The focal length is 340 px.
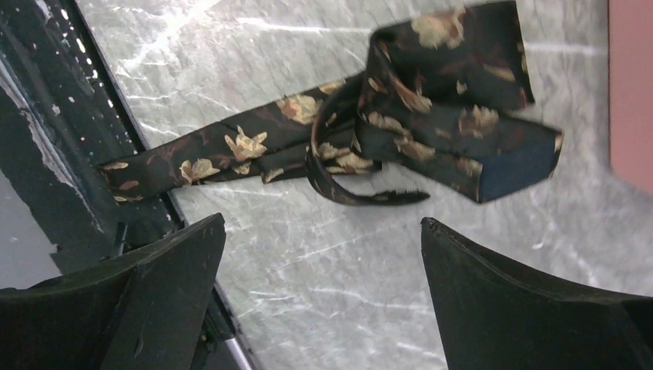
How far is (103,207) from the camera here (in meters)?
0.282

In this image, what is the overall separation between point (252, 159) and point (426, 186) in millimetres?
137

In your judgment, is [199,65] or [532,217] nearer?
[199,65]

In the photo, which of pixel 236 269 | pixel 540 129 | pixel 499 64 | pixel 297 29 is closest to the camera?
pixel 499 64

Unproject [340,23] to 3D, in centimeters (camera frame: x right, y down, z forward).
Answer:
(0.6, -11.1, 23.2)

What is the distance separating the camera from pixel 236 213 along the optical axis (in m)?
0.283

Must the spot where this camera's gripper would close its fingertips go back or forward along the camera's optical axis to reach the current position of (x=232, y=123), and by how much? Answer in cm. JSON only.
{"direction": "forward", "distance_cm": 8.3}

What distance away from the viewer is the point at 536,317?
0.208 ft

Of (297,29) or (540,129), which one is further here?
(297,29)

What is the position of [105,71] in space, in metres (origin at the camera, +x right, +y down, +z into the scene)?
(-0.170, -0.084, 0.248)

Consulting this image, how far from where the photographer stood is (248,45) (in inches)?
9.38

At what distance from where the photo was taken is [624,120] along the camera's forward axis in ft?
0.740

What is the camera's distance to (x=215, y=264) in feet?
0.459

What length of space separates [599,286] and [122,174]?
1.325 ft

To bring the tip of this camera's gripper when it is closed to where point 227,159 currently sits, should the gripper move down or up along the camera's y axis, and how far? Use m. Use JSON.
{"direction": "up", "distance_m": 0.036}

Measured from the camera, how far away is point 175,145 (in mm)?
235

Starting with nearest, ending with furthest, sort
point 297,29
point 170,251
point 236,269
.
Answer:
point 170,251, point 297,29, point 236,269

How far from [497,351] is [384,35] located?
163 mm

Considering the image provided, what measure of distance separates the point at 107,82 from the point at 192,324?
22.0 cm

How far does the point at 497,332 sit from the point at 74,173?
320 mm

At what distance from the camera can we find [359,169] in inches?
9.63

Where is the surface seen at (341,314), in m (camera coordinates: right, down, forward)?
(0.008, 0.123, 0.313)

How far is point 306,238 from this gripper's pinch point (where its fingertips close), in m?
0.143

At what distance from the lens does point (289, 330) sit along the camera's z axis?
0.321 meters

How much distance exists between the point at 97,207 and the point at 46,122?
0.076 meters

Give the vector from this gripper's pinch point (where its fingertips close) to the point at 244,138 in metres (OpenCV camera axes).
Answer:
(-0.056, -0.050, 0.084)

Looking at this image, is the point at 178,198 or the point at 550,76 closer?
the point at 550,76
